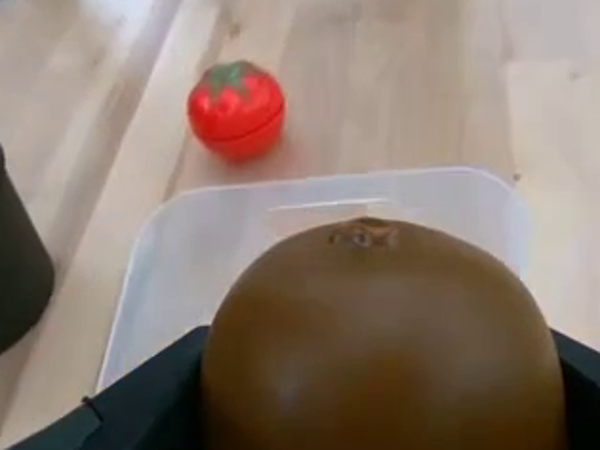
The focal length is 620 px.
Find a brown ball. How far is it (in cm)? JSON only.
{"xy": [378, 399], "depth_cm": 6.9}
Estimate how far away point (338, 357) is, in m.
0.071
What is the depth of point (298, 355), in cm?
7.3
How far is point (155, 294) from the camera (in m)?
0.315
